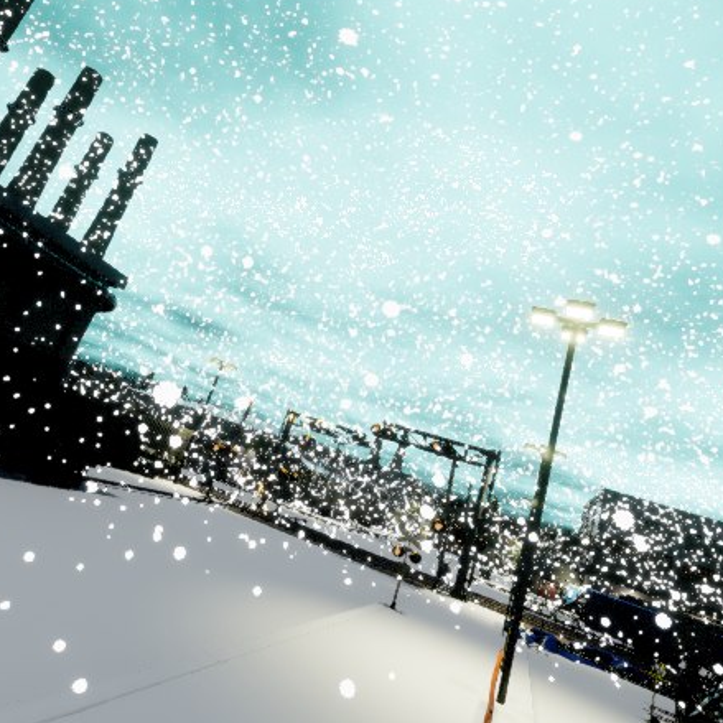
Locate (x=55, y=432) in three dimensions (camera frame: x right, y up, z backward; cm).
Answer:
(-1225, -277, -2038)

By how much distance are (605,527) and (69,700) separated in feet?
240

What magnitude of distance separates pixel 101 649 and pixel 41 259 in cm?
2112

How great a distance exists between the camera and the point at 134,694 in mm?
6827

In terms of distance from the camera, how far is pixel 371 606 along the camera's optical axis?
19100mm

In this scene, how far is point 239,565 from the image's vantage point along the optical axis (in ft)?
63.2

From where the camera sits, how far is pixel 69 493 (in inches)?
821

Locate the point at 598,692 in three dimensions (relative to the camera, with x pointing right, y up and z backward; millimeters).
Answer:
(8233, -11563, -20390)

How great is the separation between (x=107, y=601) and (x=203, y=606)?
2680mm

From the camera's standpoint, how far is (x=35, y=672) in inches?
273

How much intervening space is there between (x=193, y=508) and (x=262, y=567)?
40.7ft

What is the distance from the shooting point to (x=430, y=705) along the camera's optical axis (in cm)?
1102

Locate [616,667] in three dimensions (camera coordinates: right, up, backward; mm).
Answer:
(11756, -14163, -26977)

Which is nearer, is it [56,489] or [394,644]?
[394,644]

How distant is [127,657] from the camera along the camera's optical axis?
845cm

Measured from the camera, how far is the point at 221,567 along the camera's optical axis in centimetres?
1782

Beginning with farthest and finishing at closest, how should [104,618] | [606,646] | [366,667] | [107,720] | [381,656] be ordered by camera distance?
[606,646] > [381,656] > [366,667] > [104,618] > [107,720]

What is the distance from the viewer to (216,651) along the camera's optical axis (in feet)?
30.5

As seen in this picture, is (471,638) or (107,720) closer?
(107,720)

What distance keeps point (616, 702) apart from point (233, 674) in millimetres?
16756

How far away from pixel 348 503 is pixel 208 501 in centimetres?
4320

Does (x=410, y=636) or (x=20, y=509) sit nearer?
(x=20, y=509)

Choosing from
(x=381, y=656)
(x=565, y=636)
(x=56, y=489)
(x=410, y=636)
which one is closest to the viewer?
(x=381, y=656)
